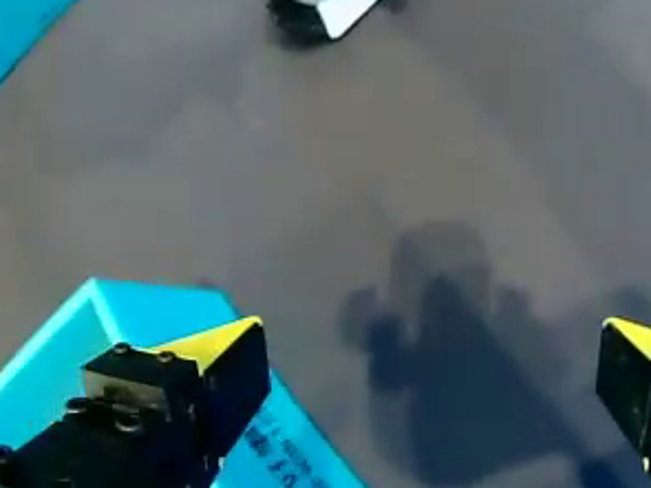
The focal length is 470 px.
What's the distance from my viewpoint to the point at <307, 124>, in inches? About 14.1 inches.
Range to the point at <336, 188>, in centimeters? 34.6 centimeters, roughly.
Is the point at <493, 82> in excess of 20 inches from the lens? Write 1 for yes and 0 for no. 0
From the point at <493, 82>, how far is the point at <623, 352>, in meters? About 0.278 meters apart.
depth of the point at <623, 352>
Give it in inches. 3.7 inches.
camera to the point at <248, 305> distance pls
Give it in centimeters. It's roughly 35.6 centimeters from the lens.
